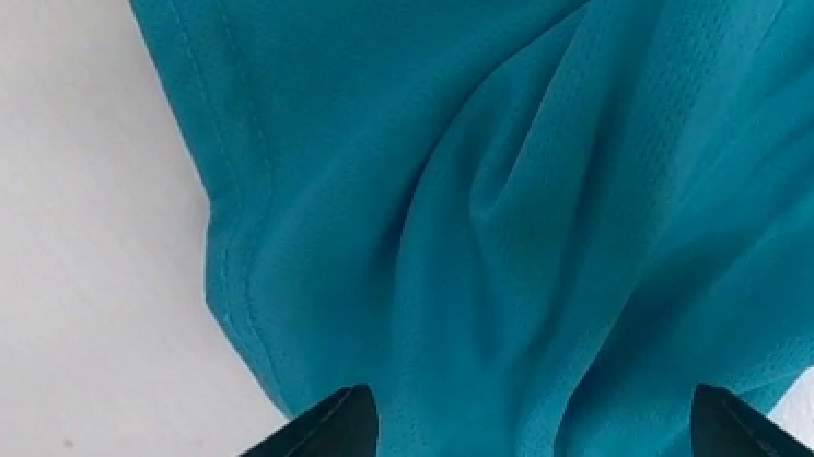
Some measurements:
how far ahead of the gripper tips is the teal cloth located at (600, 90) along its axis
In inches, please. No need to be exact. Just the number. 1
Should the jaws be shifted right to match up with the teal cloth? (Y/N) Y.
